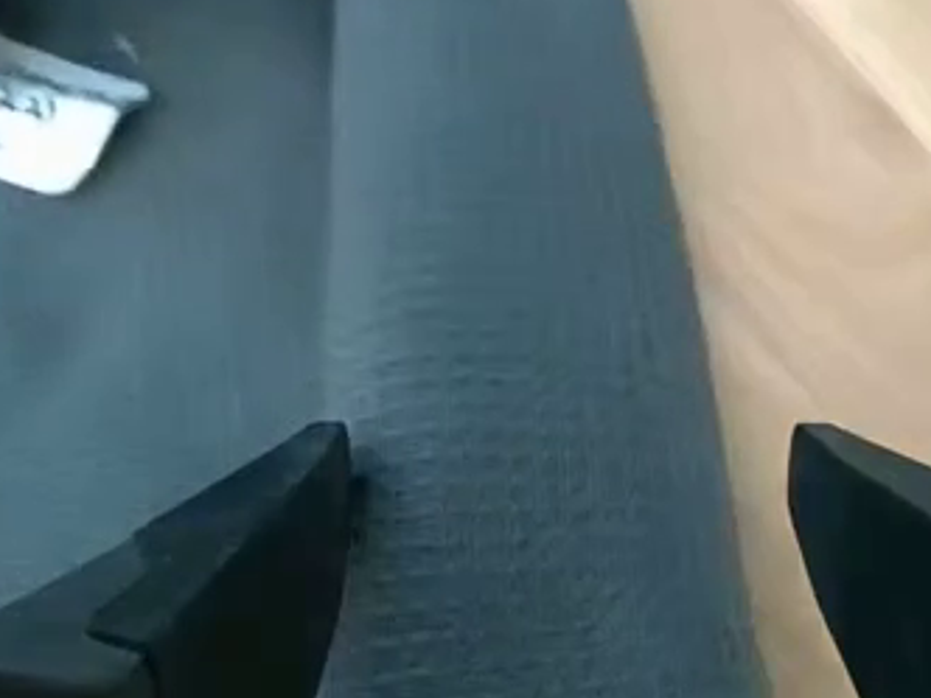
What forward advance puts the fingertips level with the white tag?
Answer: around 4.1 inches
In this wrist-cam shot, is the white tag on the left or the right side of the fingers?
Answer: left
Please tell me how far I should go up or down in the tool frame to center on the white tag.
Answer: 1.2 inches up
